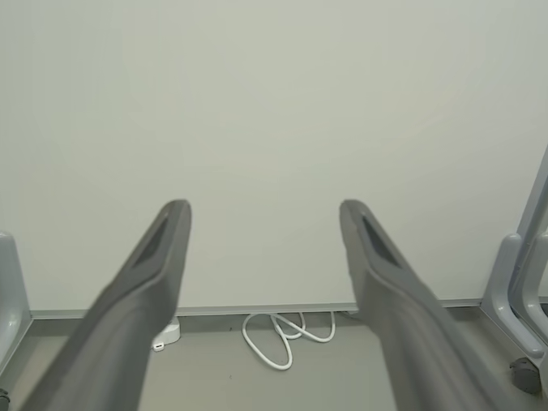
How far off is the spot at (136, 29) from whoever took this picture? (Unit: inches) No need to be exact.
Maybe 22 inches.

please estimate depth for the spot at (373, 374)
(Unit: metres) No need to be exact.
About 0.77 metres.

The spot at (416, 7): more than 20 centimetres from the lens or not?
Yes

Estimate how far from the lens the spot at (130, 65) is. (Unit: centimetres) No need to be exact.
About 57 centimetres from the camera.

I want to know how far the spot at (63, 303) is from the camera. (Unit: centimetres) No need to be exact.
Looks like 74 centimetres.

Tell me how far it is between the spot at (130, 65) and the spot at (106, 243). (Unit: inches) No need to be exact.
12 inches or so.

